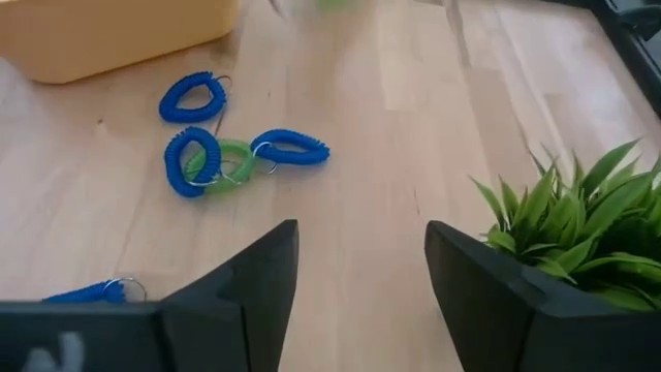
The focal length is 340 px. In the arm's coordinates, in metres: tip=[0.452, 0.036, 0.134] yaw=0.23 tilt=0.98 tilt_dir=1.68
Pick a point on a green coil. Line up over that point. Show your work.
Green coil: at (232, 146)
Spot straight below the gripper: (310, 329)
Offset right in the image ≈ -0.068 m
Offset up in the image ≈ 0.128 m
Image right, in the arm's axes = (cos(yaw), sin(yaw)) = (cos(0.23), sin(0.23)) = (0.974, 0.228)
Image up, in the arm's axes = (-sin(yaw), cos(yaw)) = (-0.228, 0.974)
Move = offset right × image right + offset up × image up = -0.068 × (0.974, 0.228) + 0.128 × (-0.228, 0.974) = (-0.095, 0.109) m
New position = tip + move = (0.452, 0.036) + (-0.095, 0.109) = (0.357, 0.145) m
Length of the move = √((-0.095)² + 0.109²) = 0.145 m
Lined up before moving (within 0.02 m)? 0.145 ≥ 0.02, so no
